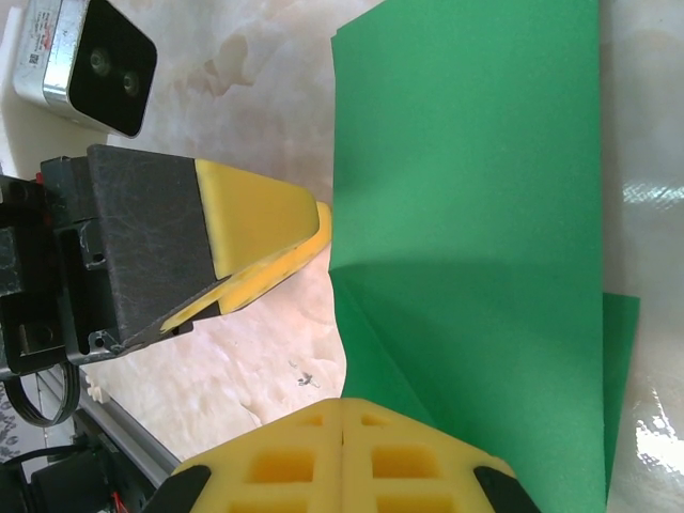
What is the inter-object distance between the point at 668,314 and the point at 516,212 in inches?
1.89

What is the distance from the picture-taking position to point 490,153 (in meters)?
0.133

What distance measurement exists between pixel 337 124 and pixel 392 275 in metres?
0.066

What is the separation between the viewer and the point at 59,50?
133 millimetres

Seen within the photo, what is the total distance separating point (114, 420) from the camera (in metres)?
0.419

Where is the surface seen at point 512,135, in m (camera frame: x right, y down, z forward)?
(0.052, -0.039, 0.128)

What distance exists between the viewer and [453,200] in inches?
5.63

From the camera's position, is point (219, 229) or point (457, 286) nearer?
point (219, 229)

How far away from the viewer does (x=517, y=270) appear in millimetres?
132

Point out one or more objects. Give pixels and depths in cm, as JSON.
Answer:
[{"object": "paper", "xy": [470, 214], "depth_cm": 14.0}]

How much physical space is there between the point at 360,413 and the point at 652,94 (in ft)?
0.351

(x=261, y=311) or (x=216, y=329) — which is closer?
(x=261, y=311)

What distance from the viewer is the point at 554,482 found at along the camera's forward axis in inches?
5.16

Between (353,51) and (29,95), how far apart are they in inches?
4.48

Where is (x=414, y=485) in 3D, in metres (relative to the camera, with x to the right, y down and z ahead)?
(0.010, 0.032, 0.059)

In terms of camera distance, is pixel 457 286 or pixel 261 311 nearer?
pixel 457 286

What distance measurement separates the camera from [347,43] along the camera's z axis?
0.165m

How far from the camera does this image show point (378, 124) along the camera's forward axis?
6.30 inches
